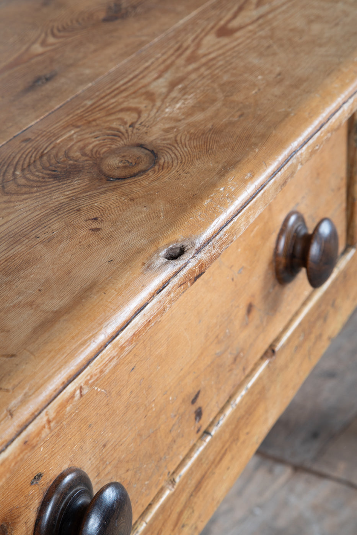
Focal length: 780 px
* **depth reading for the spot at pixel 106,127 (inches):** 19.9
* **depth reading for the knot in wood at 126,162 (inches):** 18.6
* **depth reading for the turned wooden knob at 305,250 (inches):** 20.6
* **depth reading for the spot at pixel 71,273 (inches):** 16.0
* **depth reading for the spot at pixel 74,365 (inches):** 14.6
